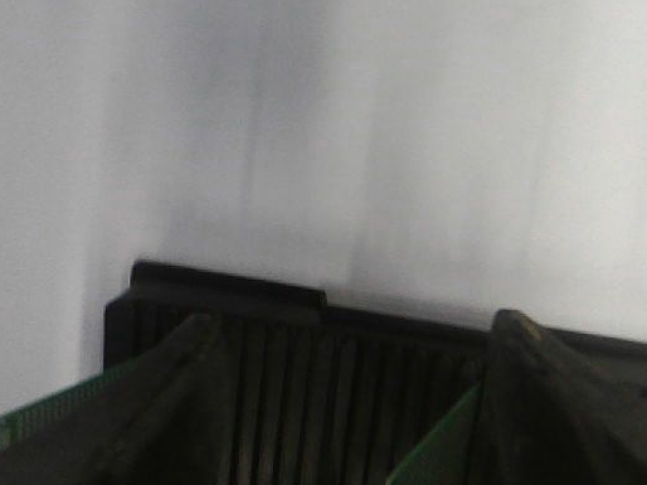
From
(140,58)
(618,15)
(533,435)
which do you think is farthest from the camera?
(140,58)

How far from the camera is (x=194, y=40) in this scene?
28.1 cm

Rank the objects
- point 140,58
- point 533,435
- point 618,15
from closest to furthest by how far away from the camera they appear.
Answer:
point 533,435, point 618,15, point 140,58

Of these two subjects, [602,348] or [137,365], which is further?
[602,348]

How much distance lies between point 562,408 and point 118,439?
5.8cm

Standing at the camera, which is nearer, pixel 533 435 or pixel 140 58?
pixel 533 435

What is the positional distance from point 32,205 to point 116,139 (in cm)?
5.6

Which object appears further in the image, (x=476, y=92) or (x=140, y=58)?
(x=140, y=58)

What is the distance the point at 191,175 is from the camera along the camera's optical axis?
289mm

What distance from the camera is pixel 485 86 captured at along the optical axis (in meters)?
0.256

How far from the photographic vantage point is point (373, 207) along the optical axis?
27.3 cm

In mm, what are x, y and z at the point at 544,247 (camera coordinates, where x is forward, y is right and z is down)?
(259, 94, 2)

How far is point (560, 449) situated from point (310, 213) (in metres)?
0.202

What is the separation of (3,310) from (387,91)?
21.9 cm

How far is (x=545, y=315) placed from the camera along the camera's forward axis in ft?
0.862

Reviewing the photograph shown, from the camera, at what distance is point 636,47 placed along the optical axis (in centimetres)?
24.1

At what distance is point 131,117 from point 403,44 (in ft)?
0.428

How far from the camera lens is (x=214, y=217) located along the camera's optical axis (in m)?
0.289

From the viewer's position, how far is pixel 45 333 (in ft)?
1.038

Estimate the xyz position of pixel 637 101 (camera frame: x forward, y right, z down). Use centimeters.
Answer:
(24.4, 12.7, -5.7)

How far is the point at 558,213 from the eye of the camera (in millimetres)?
256

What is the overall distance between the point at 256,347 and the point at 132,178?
10.4 centimetres

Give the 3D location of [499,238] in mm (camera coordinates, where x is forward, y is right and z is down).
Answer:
(263, 75, -2)
